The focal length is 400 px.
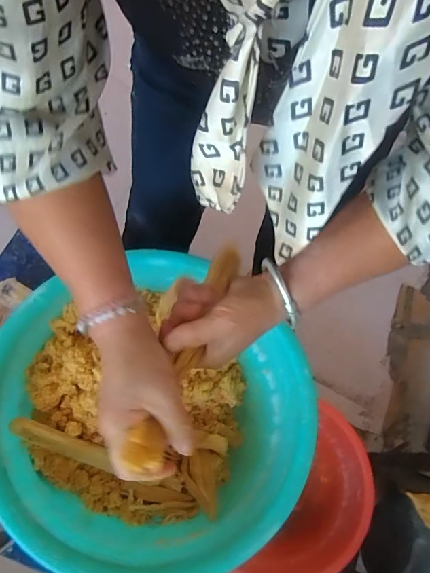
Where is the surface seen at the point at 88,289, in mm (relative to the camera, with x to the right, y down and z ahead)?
(-102, 5, 319)

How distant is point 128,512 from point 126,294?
0.39 metres

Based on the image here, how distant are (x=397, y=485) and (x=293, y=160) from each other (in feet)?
3.28

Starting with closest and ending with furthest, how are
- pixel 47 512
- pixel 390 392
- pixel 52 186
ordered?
1. pixel 52 186
2. pixel 47 512
3. pixel 390 392

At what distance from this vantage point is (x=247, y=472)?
1.865 feet

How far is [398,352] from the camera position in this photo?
1.30 m

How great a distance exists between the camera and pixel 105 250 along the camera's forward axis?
33.4 centimetres

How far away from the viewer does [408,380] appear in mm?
1266

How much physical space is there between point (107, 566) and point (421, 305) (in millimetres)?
1310

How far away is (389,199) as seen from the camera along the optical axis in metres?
0.35

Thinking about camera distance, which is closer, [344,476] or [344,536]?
[344,536]

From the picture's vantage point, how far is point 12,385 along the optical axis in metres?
0.50

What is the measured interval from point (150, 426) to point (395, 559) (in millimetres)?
890

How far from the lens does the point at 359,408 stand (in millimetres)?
1195

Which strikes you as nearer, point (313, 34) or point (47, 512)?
point (313, 34)

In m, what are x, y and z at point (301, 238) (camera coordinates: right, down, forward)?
(0.064, -0.032, 0.303)

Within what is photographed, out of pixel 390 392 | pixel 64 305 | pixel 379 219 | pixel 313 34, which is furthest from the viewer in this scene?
pixel 390 392

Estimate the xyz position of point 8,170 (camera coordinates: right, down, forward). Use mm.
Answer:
(-157, -85, 313)

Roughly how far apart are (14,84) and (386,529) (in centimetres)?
111.0

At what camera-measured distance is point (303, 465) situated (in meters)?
0.49

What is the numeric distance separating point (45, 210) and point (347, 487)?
0.98 metres

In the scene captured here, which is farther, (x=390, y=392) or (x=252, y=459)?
(x=390, y=392)

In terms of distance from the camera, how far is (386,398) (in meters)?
1.22
